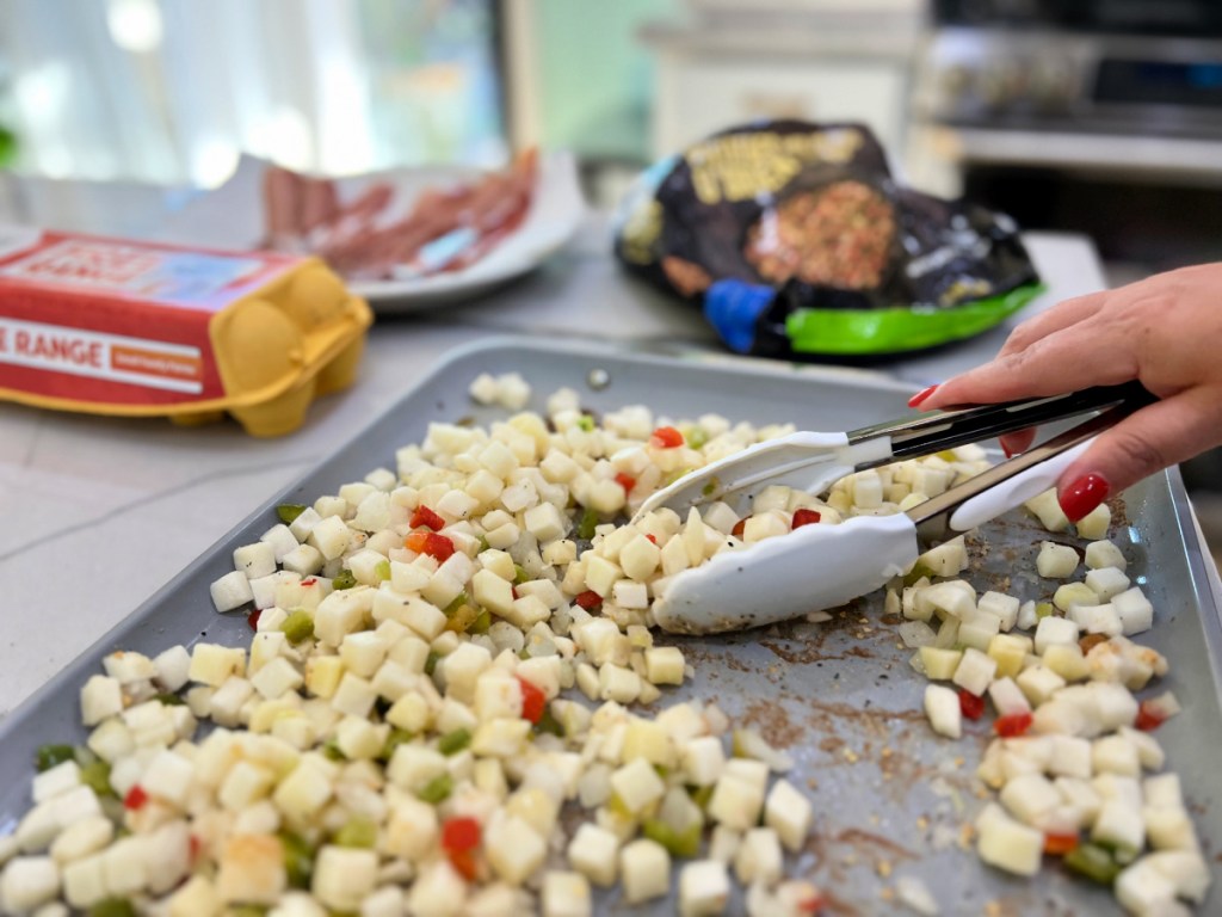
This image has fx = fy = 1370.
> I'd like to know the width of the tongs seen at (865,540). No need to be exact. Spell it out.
Five centimetres.
